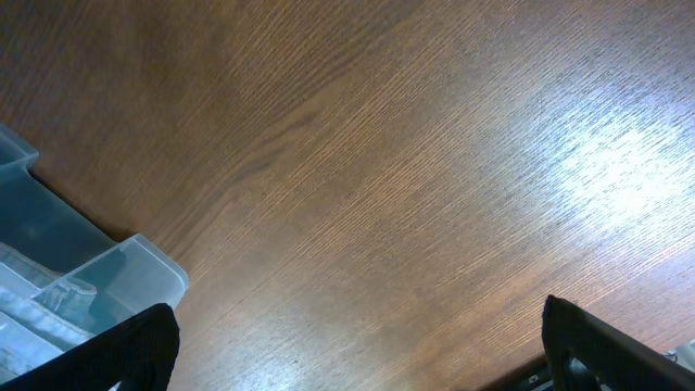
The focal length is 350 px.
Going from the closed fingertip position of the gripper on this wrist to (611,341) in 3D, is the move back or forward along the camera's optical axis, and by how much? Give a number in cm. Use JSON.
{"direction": "back", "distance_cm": 2.6}

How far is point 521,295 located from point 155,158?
1.116 feet

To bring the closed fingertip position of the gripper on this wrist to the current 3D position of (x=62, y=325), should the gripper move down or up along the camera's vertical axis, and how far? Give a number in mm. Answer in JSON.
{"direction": "down", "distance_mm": 58}

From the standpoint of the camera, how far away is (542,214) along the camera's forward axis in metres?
0.283

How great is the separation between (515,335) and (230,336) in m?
0.281

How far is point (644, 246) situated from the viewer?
0.286 m

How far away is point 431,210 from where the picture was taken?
0.950ft

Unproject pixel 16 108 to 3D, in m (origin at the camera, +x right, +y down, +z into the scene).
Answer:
(-0.270, -0.071, 0.288)

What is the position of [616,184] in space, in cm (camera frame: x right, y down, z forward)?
(20.9, -0.8, 26.9)

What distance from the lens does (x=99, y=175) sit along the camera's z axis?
0.305m

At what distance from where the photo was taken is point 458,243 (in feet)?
0.983

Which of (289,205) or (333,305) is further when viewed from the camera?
(333,305)

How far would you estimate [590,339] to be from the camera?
74 mm

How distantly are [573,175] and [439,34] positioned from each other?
0.490ft

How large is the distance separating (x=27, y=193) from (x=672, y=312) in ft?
1.885

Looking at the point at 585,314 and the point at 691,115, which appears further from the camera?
the point at 691,115

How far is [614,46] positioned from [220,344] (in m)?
0.425

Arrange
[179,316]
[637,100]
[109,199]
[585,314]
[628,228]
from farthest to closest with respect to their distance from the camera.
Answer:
[179,316], [109,199], [628,228], [637,100], [585,314]

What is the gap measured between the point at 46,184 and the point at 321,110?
0.854 feet

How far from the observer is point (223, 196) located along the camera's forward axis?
0.302m

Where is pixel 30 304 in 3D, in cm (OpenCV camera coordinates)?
(-21.5, 7.6, 23.9)

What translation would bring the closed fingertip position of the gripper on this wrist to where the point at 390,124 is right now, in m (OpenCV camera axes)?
(0.035, -0.087, 0.171)

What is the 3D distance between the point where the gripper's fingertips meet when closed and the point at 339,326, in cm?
26.8

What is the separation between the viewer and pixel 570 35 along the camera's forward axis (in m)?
0.233

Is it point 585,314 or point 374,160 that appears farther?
point 374,160

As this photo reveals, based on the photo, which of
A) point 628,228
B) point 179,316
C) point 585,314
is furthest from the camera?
point 179,316

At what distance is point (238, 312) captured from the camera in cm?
35.0
